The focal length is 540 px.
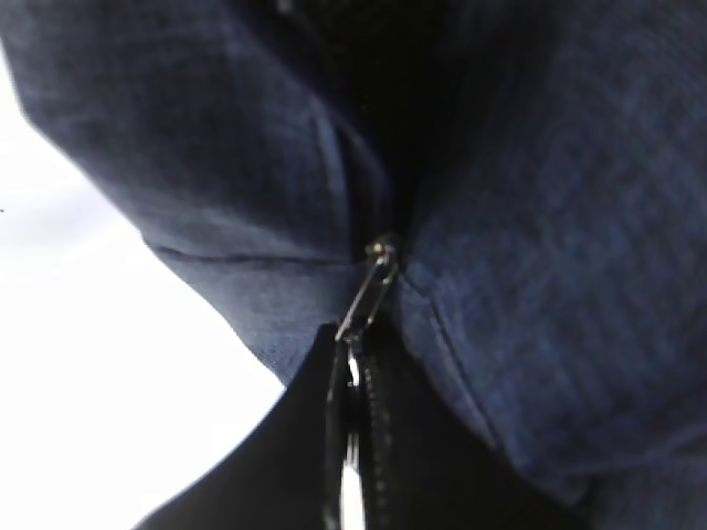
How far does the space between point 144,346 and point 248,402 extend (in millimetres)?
45

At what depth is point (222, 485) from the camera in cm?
6.4

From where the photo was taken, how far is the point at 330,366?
0.096m

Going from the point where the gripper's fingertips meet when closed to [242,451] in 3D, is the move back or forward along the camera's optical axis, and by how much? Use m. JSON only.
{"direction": "back", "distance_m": 0.049}

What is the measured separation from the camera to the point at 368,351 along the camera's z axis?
4.00 inches

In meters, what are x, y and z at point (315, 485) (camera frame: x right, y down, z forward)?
(-0.005, 0.028, 0.063)

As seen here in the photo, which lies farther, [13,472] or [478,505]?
[13,472]

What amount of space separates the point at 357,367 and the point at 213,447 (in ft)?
0.400

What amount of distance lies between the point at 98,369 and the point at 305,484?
165mm

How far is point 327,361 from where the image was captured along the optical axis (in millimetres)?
97

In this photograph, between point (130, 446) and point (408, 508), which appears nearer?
point (408, 508)

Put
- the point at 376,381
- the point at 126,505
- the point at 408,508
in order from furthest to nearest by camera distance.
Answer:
the point at 126,505, the point at 376,381, the point at 408,508

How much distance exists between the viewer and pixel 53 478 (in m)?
0.189

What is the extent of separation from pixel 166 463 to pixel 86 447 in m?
0.029

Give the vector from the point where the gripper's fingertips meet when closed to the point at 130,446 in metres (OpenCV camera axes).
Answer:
(-0.078, 0.046, 0.072)

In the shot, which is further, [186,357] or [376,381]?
[186,357]

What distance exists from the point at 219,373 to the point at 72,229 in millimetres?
74

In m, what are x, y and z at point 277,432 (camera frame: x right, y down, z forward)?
(-0.011, 0.026, 0.076)

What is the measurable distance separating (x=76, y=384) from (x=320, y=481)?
16.8 cm

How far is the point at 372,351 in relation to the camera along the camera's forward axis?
0.101 m

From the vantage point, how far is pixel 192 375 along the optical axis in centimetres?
20.5

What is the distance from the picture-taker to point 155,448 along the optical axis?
193 millimetres

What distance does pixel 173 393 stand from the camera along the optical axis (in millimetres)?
202

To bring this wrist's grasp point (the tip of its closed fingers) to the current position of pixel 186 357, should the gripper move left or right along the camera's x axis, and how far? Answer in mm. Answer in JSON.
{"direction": "left", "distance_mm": 64}

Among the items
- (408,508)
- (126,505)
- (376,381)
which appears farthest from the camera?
(126,505)

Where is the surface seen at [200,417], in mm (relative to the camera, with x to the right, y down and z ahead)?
(-57, 63, 198)

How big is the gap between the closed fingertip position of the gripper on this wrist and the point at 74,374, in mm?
130
